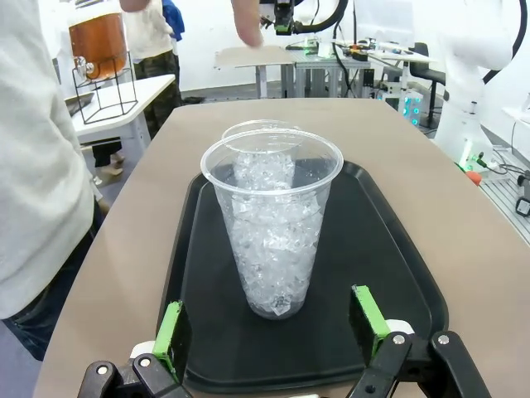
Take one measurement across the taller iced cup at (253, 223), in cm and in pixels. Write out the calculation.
True size ≈ 12.3 cm
Edges: (239, 277), (281, 128)
Size in pixels = sqrt((281 - 239)^2 + (277 - 128)^2) = 155 px
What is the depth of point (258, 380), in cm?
21.5
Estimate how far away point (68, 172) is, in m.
0.361
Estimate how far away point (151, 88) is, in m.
0.968
